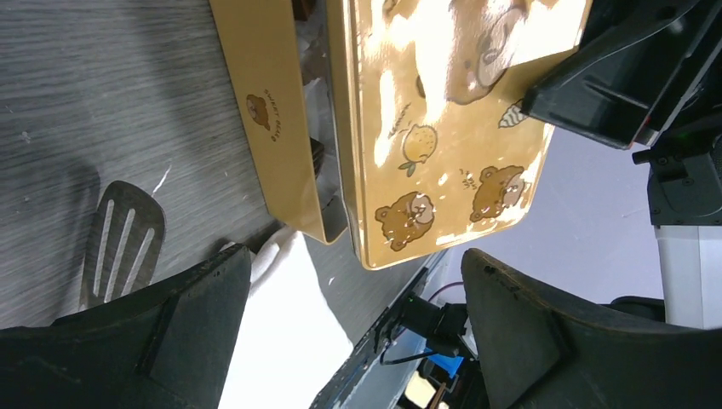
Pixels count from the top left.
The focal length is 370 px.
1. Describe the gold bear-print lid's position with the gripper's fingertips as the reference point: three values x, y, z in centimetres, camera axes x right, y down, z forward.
3.4, -7.6, -0.1
